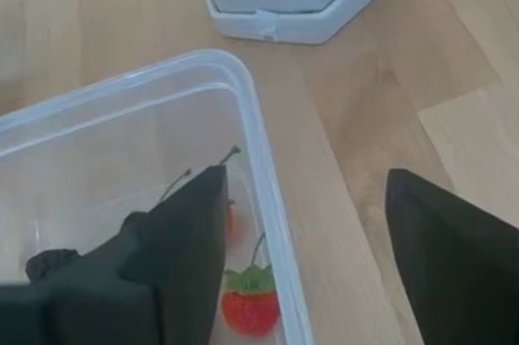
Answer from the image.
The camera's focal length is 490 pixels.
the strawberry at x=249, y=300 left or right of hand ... left
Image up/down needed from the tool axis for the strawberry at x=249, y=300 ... down
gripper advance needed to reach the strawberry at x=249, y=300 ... 0.071 m
